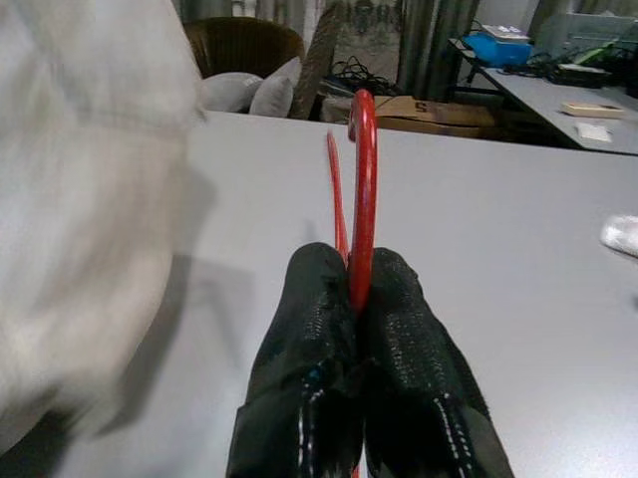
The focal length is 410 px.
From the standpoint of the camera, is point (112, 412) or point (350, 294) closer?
point (350, 294)

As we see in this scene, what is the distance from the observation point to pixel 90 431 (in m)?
0.22

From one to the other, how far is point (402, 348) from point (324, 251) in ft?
0.09

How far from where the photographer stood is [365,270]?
0.243ft

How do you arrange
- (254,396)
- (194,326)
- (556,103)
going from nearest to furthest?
(254,396) < (194,326) < (556,103)

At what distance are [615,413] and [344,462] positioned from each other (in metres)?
0.27

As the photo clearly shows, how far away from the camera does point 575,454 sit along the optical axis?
0.23 m

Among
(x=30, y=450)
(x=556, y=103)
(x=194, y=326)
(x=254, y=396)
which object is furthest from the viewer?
(x=556, y=103)

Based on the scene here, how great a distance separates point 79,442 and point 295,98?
1323 mm

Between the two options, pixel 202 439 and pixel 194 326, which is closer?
pixel 202 439

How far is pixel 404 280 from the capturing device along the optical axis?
7.6 centimetres

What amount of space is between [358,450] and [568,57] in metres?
1.56

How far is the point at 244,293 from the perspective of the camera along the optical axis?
12.50 inches

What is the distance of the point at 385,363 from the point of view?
62 millimetres

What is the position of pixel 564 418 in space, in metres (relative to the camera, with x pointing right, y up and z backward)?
(0.148, -0.109, -0.242)

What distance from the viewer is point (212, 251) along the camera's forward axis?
0.36 metres

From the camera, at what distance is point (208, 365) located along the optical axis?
0.26 metres

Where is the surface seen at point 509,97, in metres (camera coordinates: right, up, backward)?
(0.498, 0.357, -1.041)

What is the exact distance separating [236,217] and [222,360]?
0.18m

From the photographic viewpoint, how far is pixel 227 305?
1.002 ft

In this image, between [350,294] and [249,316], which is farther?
[249,316]

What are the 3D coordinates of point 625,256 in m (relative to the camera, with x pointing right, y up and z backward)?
(0.306, -0.020, -0.402)
